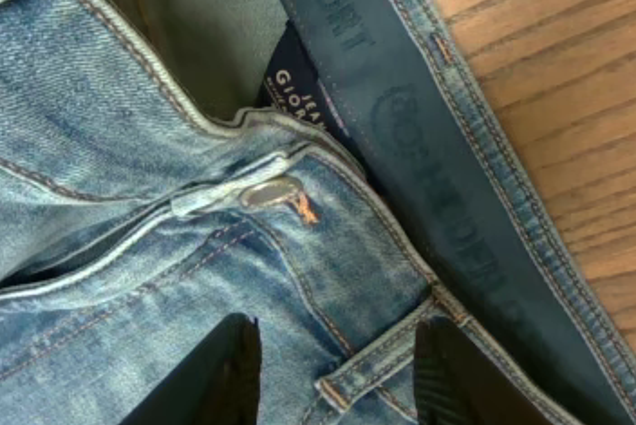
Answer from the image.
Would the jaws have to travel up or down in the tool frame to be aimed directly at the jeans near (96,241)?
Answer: down
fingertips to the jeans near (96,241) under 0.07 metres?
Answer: no
